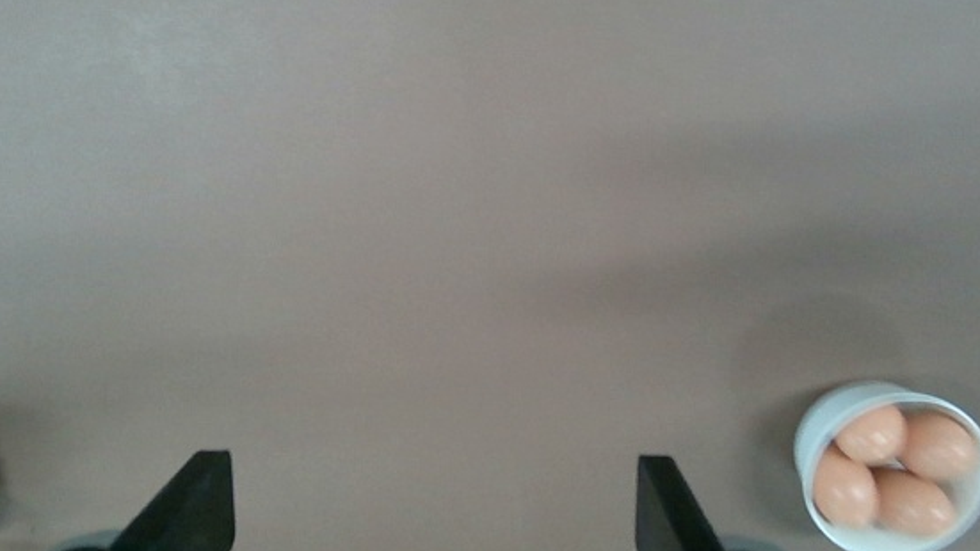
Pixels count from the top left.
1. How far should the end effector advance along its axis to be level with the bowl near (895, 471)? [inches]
10.8
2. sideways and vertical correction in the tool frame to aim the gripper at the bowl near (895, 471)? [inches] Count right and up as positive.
11.3, -5.6
